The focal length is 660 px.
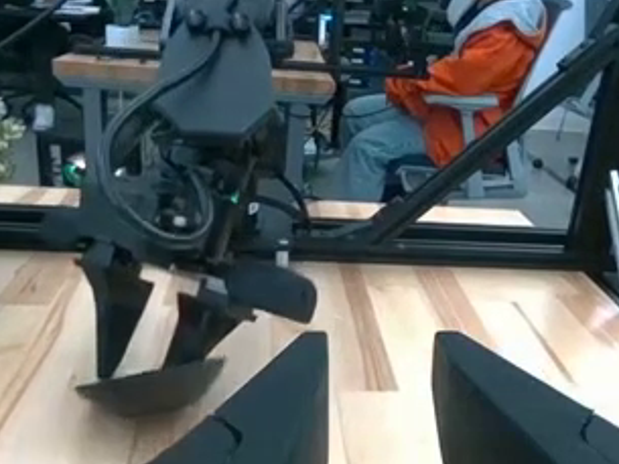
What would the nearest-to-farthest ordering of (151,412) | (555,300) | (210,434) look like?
(210,434) < (151,412) < (555,300)

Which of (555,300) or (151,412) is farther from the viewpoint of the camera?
(555,300)

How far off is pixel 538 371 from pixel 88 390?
1.020 ft

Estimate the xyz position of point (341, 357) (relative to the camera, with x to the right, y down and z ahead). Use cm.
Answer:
(2.4, 9.2, 47.7)

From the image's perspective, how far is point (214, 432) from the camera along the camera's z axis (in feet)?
0.230

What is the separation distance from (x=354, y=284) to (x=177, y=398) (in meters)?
0.240

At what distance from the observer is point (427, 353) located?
1.609 feet

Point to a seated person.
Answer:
(486, 45)

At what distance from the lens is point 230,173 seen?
36.8cm

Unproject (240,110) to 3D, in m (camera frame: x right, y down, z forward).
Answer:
(-0.035, -0.063, 0.343)

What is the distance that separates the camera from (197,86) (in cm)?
34.8

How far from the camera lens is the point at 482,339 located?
1.690 ft

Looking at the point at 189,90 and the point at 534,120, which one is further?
the point at 534,120

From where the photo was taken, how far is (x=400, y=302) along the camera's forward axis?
0.564 m

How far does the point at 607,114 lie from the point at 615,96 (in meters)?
0.017

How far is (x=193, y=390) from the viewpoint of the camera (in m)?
0.394

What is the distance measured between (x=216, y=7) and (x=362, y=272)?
0.326 meters

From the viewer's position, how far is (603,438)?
67 mm
